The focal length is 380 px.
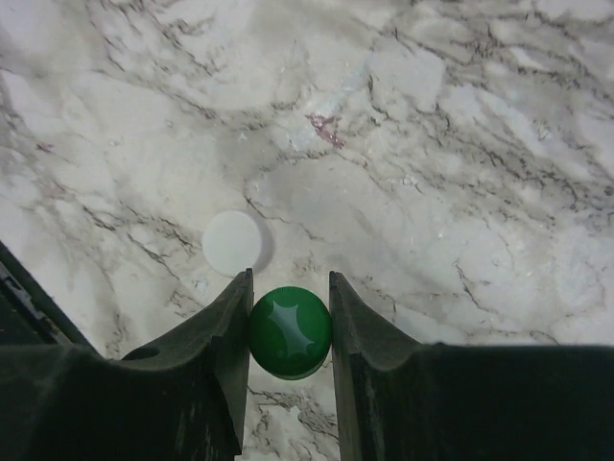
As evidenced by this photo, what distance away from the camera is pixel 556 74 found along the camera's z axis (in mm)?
186

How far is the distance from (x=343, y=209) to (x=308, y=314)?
0.098 meters

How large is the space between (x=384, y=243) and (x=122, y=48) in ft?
0.704

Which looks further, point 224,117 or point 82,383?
point 224,117

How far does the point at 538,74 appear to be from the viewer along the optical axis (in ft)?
0.616

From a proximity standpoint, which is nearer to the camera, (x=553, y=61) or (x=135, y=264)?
(x=553, y=61)

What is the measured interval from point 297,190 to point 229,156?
0.049 metres

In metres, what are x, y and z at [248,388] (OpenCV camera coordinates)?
(-0.037, 0.093, 0.225)

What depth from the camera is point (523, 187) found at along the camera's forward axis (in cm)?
18.9

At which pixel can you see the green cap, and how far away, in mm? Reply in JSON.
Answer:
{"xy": [291, 333], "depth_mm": 121}

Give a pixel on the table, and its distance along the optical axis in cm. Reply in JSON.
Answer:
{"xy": [451, 144], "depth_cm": 19.8}

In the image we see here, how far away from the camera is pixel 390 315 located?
205 millimetres

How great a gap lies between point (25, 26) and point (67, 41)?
40mm

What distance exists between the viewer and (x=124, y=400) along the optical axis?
49mm

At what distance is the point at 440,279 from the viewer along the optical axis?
19.9 centimetres

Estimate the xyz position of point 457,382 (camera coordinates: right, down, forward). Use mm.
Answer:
(13, 13, 32)

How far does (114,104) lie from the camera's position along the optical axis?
0.819 feet

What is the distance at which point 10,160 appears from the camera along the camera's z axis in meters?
0.271

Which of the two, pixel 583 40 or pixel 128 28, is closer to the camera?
pixel 583 40
